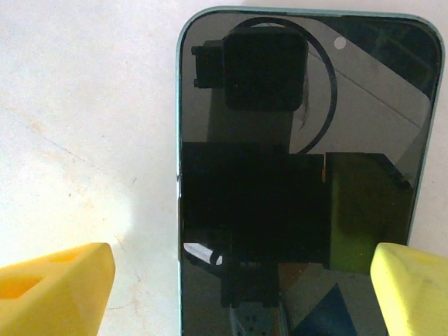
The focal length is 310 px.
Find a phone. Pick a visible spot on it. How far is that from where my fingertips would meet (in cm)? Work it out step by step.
Where the fingertips would meet: pixel (243, 259), depth ≈ 9.4 cm
Phone: pixel (302, 80), depth ≈ 8.8 cm
Forward = object depth - fingertip depth = 8.8 - 9.4 = -0.6 cm
Right of the fingertips ≈ 1.7 cm
Down from the fingertips ≈ -5.4 cm
Straight-line distance = √(forward² + right² + down²) = √((-0.6)² + 1.7² + (-5.4)²) = 5.7 cm
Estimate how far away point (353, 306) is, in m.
0.10
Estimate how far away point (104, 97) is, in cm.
9.5
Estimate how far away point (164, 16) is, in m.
0.09
